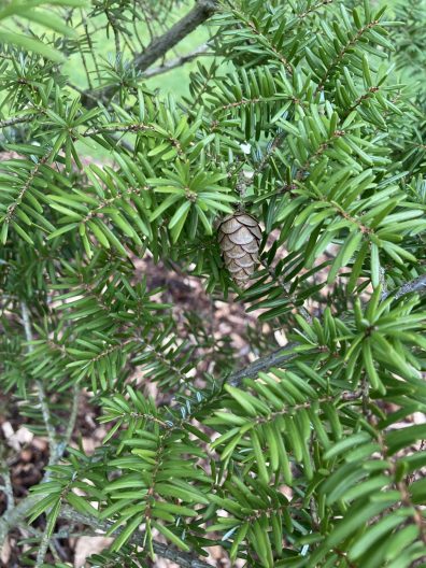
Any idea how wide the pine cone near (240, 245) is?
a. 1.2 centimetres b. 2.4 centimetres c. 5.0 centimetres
a. 1.2 centimetres

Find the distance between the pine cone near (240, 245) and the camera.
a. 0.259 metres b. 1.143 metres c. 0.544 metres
a. 0.259 metres

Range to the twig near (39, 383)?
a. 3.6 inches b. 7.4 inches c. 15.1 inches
c. 15.1 inches

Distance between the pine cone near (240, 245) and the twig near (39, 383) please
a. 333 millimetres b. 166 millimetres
b. 166 millimetres

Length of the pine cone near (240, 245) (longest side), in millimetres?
24 millimetres.

